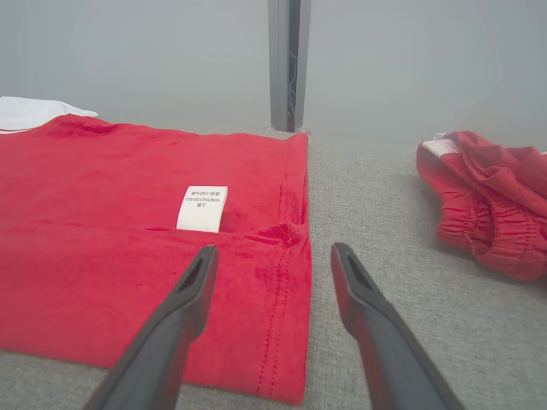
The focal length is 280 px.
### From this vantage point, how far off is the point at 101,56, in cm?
~61.6 centimetres.

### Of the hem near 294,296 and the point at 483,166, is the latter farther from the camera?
Yep.

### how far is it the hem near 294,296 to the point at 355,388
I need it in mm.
~46 millimetres.

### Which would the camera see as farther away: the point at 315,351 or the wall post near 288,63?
The wall post near 288,63.

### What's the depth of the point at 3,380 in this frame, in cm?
~11.3 centimetres.

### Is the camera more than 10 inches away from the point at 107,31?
Yep.

